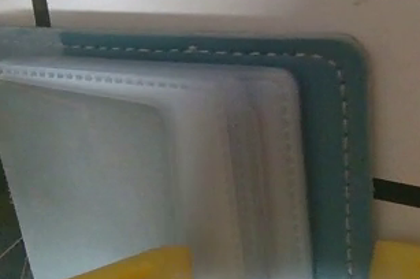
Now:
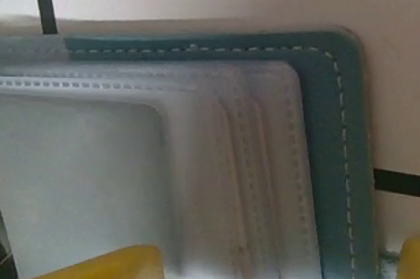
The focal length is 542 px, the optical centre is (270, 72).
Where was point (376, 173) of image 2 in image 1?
[375, 182]
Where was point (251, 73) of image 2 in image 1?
[247, 80]
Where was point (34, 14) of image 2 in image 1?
[28, 13]
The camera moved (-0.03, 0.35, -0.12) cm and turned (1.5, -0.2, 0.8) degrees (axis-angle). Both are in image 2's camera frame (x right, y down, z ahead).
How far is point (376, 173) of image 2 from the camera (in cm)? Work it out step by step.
Same point in image 1: (375, 182)
Lens distortion: small
Corrected for the turn = (375, 182) rotated by (-1.5, 0.2, -0.8) degrees = (379, 195)
Disparity in y = 195 - 173 = 22 px
Pixels from centre = 195 - 72 = 123 px
Depth = (focal length · move down - pixels from centre · move ahead) / disparity = (542 · 0.35 - 123 · (-0.12)) / 22 = (189.7 - (-14.76)) / 22 = 204.46 / 22 = 9.3 cm
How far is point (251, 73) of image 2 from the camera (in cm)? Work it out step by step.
Same point in image 1: (247, 80)
Lens distortion: small
Corrected for the turn = (247, 80) rotated by (-1.5, 0.2, -0.8) degrees = (249, 95)
Disparity in y = 95 - 73 = 22 px
Pixels from centre = 95 - 72 = 23 px
Depth = (focal length · move down - pixels from centre · move ahead) / disparity = (542 · 0.35 - 23 · (-0.12)) / 22 = (189.7 - (-2.76)) / 22 = 192.46 / 22 = 8.7 cm
